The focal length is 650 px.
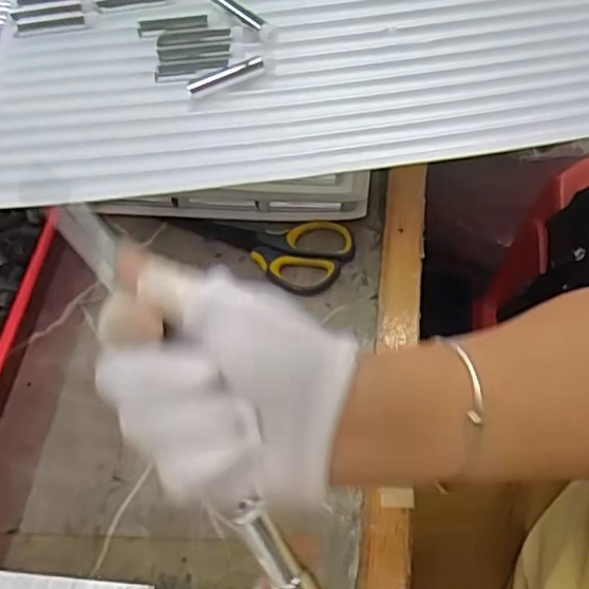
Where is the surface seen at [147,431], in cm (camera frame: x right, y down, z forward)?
(-5.4, 5.0, 25.9)

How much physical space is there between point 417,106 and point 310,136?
77 millimetres

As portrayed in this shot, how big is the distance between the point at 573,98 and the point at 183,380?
1.049 feet

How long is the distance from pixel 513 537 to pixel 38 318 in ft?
1.191

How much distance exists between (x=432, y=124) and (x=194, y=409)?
258 mm

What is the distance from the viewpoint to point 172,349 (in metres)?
0.260

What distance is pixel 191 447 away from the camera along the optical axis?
0.843 feet

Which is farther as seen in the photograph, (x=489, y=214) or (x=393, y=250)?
(x=489, y=214)

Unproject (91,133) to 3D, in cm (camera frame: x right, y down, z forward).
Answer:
(-13.5, -10.9, 44.3)

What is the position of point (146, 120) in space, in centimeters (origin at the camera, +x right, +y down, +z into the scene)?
(-10.1, -12.0, 44.9)

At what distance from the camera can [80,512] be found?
42.1 centimetres

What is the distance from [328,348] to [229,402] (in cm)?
4.3

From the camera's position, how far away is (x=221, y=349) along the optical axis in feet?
0.843

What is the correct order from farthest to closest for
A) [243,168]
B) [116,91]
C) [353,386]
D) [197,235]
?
[197,235]
[116,91]
[243,168]
[353,386]

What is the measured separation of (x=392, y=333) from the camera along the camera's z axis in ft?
1.433

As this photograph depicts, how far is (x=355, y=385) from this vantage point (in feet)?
0.837

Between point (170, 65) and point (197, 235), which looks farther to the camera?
point (197, 235)

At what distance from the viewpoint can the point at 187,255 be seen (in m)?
0.516

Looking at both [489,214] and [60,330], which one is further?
[489,214]

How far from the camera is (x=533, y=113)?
0.406 metres

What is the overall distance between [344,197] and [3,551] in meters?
0.314

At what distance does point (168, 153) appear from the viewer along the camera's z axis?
425 millimetres

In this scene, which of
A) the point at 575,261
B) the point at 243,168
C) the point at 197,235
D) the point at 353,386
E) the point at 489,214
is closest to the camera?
the point at 353,386
